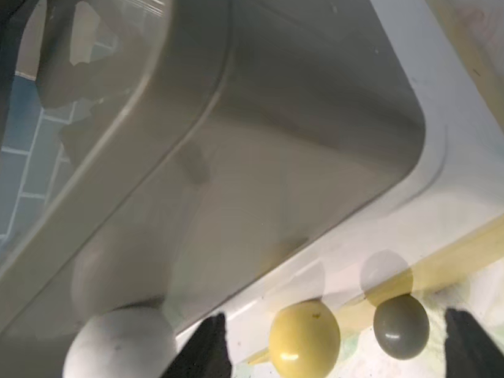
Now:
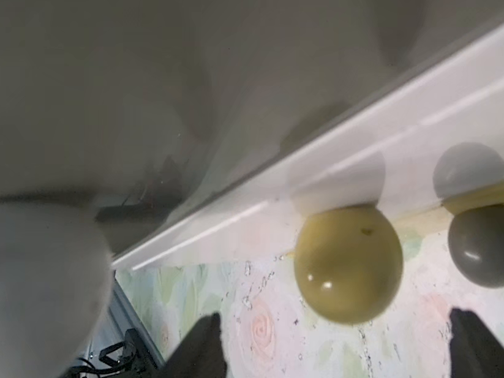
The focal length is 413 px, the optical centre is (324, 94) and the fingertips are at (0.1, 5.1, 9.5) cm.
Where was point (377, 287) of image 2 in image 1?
[323, 351]
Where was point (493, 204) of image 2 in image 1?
[402, 294]
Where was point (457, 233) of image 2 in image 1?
[379, 320]
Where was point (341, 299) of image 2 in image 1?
[302, 365]
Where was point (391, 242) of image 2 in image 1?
[332, 323]
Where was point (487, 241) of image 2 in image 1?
[400, 324]
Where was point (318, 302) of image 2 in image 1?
[288, 373]
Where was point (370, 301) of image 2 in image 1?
[320, 363]
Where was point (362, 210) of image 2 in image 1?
[312, 303]
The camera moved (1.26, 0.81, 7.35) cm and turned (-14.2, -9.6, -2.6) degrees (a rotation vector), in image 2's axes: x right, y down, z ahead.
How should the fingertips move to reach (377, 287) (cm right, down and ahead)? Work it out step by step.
In image 1: (323, 351)
Lens distortion: small, but non-square pixels can throw off triangulation
Depth by eye ~ 10.7 cm
Right of the camera ~ 1.4 cm
Down from the camera ~ 4.6 cm
From the fingertips = (right, down, depth) - fingertips = (1.4, 4.6, 10.7) - (0.1, 5.1, 9.5) = (1.3, -0.5, 1.2) cm
Would closing now pinch that exact spot? maybe
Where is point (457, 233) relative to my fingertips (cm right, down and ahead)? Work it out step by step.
In image 1: (379, 320)
Lens distortion: small, but non-square pixels can throw off triangulation
Depth by eye ~ 15.2 cm
Right of the camera ~ 4.9 cm
Down from the camera ~ 4.8 cm
From the fingertips = (right, down, depth) - fingertips = (4.9, 4.8, 15.2) - (0.1, 5.1, 9.5) = (4.8, -0.3, 5.7) cm
Would closing now pinch that exact spot? no
